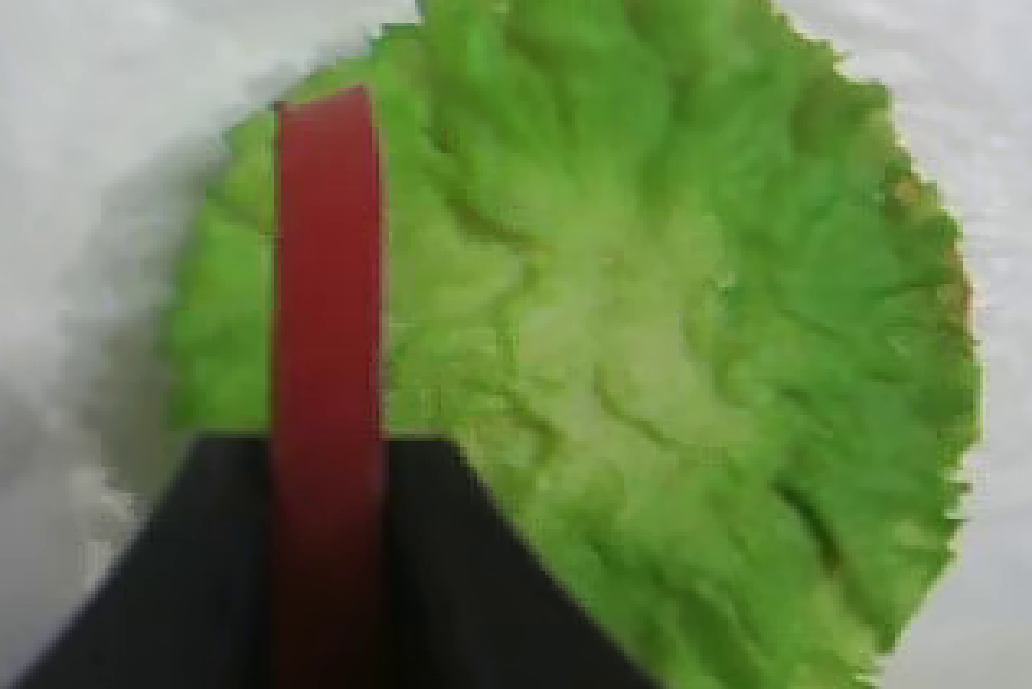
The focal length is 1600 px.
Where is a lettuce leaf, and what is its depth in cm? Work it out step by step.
Position in the image: (658, 357)
Edges: (390, 30), (950, 551)
Apparent span = √((950 - 390)² + (551 - 30)²) = 765 px
Physical span ≈ 10.7 cm
Distance from the camera = focal length · physical span / apparent span = 1600 · 10.7 / 765 = 22.4 cm
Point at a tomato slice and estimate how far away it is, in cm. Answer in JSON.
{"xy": [331, 240], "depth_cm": 10.5}
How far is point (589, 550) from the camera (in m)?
0.217
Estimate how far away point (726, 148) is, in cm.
22.9
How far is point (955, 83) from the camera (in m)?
0.262
